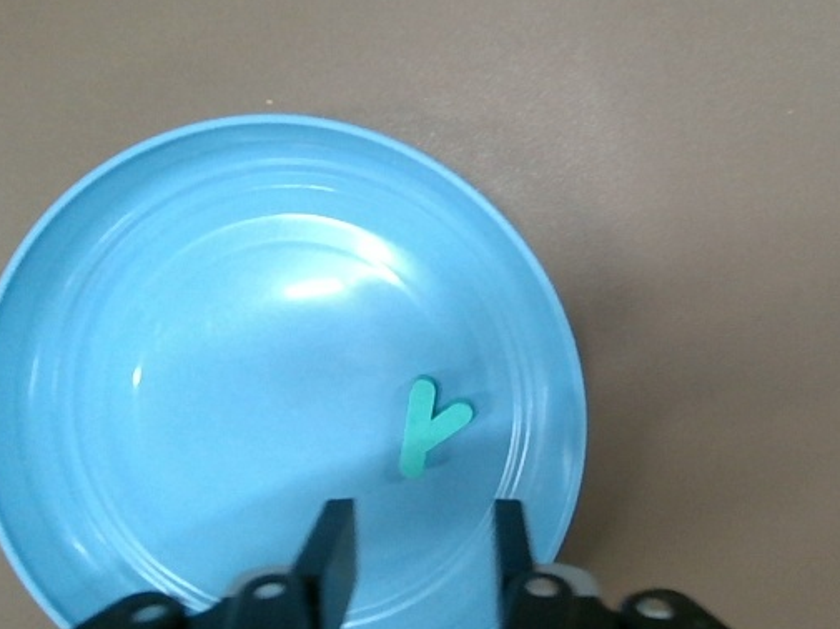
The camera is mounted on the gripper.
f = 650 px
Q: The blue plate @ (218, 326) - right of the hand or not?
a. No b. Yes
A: a
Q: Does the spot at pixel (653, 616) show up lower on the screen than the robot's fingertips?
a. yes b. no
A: a
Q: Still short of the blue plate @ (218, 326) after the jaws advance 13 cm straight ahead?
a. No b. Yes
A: a
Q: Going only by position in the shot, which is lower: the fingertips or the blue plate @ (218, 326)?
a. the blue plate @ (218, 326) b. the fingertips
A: b
